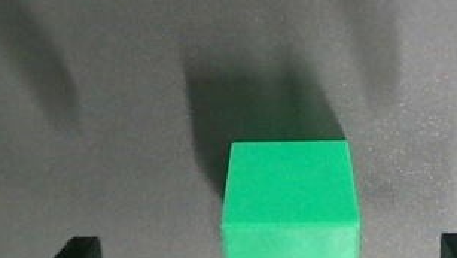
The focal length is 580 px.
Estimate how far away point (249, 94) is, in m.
0.162
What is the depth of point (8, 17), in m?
0.148
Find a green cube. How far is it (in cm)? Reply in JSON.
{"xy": [291, 228], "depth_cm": 14.3}
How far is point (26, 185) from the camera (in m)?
0.173
